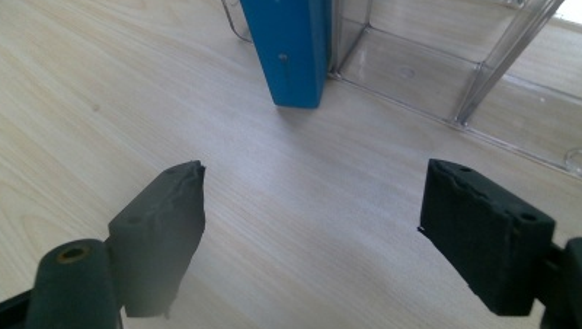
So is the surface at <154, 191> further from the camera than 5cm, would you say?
yes

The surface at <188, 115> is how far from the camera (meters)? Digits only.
0.208

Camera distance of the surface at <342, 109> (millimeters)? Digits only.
196

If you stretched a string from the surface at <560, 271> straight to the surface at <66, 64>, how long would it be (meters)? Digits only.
0.302

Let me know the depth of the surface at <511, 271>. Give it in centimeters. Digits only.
6.8

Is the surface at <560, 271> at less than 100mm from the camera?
yes

